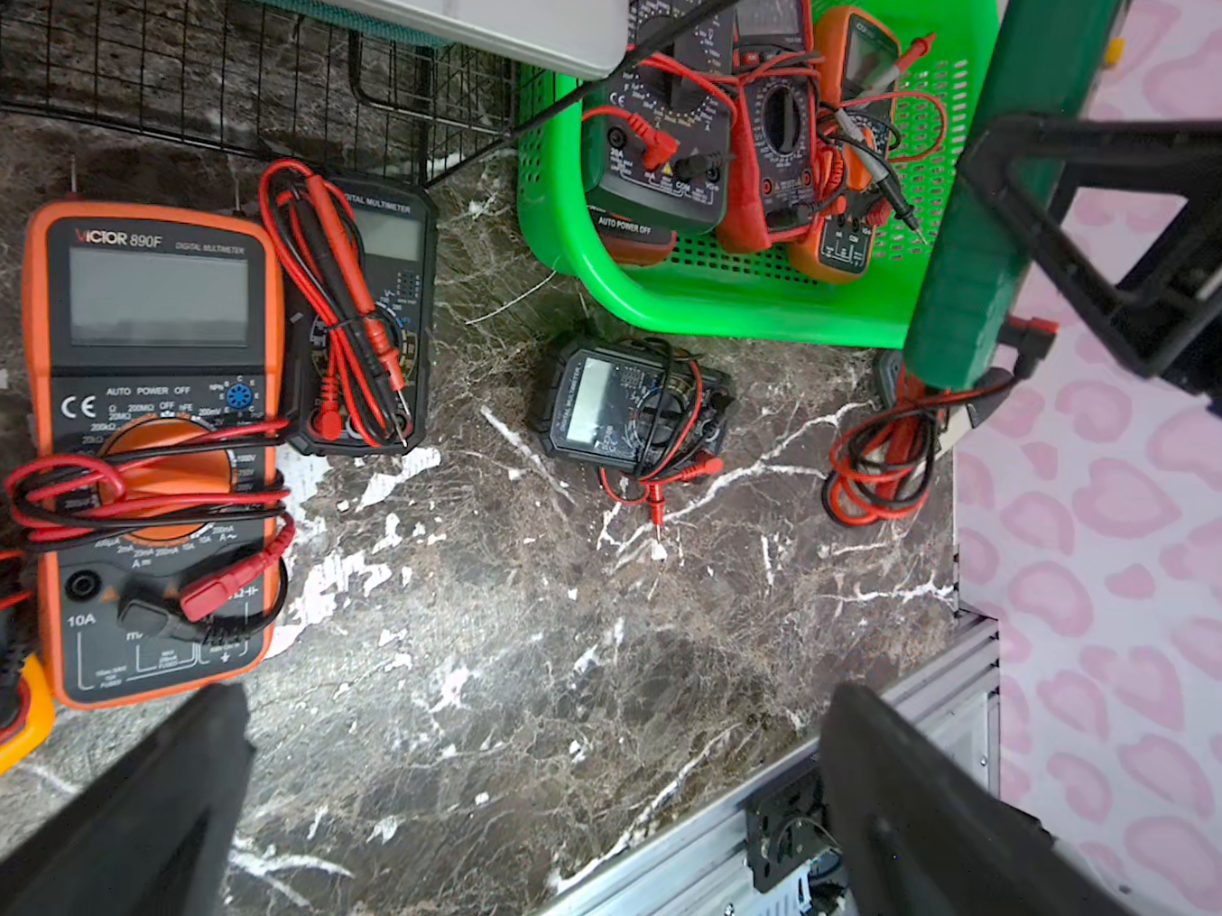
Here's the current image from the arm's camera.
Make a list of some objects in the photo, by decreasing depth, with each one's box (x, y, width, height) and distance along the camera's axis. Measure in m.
- orange multimeter: [785, 6, 117, 277], 0.418 m
- small black multimeter: [531, 336, 202, 139], 0.338 m
- orange multimeter: [588, 207, 89, 60], 0.332 m
- small black multimeter: [285, 175, 152, 281], 0.279 m
- red black test lead: [259, 159, 157, 288], 0.244 m
- orange multimeter: [7, 199, 286, 509], 0.209 m

